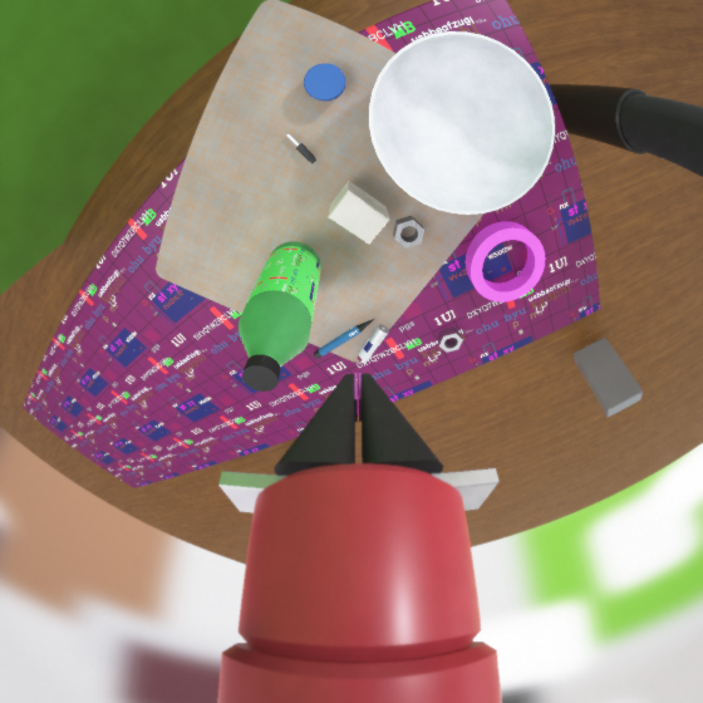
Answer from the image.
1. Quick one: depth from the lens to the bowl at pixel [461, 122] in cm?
28.1 cm
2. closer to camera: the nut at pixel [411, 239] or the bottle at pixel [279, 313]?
the bottle
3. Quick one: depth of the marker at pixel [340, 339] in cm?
47.3 cm
